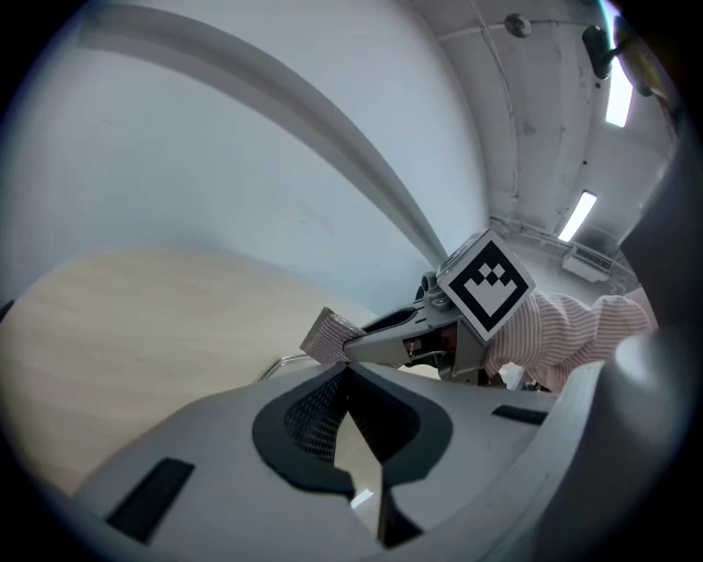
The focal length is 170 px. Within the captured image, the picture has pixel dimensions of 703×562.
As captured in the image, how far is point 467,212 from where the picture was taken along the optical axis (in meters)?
1.686

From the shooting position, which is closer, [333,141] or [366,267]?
[333,141]

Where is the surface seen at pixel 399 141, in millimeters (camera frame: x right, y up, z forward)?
(266, 756, 742)

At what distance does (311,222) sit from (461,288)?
2.687ft

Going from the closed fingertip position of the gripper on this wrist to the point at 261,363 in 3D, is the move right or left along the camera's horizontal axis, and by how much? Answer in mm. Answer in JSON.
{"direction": "left", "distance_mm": 132}

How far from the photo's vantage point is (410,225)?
4.351ft

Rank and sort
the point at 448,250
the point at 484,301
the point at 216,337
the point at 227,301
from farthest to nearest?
the point at 448,250, the point at 227,301, the point at 216,337, the point at 484,301

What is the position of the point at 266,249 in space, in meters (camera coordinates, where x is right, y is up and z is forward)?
(-0.403, 0.133, 0.734)

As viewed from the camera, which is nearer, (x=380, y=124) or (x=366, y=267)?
(x=380, y=124)

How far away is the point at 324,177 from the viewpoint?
2.454ft

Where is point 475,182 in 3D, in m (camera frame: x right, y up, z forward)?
(1.539, 1.181, 1.604)

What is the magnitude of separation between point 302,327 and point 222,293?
7.78 inches

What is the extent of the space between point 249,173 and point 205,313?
60.5cm

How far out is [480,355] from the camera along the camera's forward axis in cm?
11.1

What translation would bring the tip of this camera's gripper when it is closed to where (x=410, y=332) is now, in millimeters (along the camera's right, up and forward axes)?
(44, 6, 26)

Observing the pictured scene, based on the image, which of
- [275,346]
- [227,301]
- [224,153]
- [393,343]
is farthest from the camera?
[224,153]

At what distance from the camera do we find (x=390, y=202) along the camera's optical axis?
3.541 feet

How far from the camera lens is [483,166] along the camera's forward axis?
1657 millimetres

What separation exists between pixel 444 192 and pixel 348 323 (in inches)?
59.91

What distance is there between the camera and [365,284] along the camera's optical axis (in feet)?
4.232

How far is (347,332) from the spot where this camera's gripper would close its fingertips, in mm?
75

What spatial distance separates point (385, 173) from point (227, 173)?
0.791 metres

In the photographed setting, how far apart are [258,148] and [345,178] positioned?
454mm

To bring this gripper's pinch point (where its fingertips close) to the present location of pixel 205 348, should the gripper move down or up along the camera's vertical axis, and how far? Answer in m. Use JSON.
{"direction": "down", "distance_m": 0.040}

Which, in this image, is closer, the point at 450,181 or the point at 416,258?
the point at 450,181

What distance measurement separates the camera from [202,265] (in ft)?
1.246

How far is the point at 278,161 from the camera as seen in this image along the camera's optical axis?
0.593m
